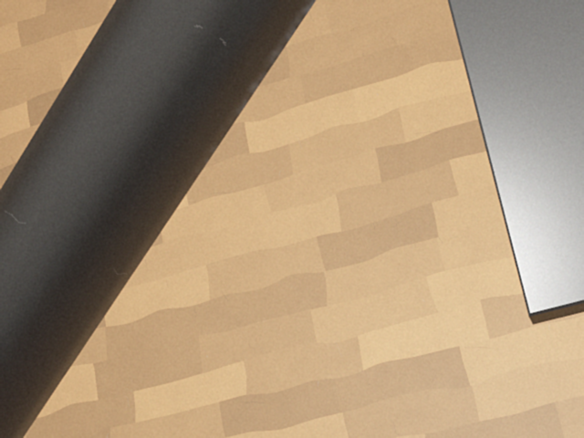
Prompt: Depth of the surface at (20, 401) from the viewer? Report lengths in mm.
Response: 331 millimeters, roughly.

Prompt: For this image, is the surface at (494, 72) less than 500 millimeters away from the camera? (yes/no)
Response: no

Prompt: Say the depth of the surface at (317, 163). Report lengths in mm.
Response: About 1665 millimeters.

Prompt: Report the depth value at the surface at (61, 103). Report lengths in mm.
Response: 309 millimeters or so.

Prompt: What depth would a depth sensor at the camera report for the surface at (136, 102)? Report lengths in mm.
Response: Somewhere near 296 millimeters.

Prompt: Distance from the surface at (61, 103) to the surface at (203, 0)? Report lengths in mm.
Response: Just about 51 millimeters.

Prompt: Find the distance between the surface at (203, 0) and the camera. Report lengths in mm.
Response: It's about 287 millimeters away.

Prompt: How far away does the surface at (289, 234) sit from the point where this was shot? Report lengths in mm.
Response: Looks like 1643 millimeters.

